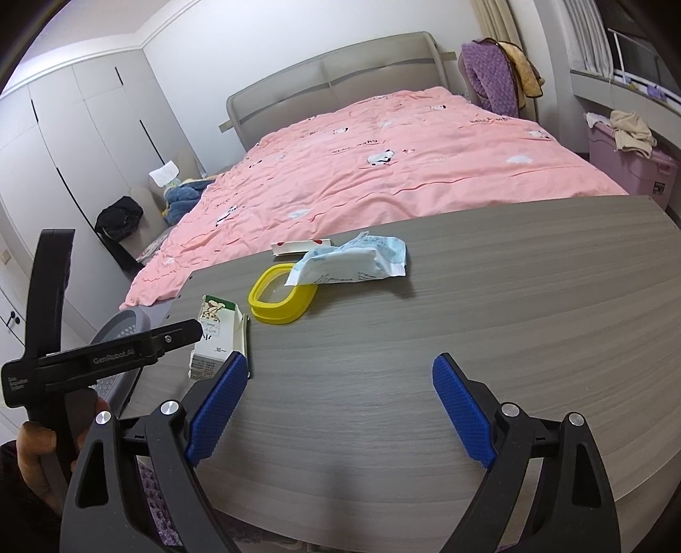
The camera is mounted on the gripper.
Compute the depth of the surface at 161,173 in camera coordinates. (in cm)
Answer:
165.0
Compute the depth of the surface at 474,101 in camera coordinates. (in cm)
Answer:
111.8
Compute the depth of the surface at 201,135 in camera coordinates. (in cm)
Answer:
214.8
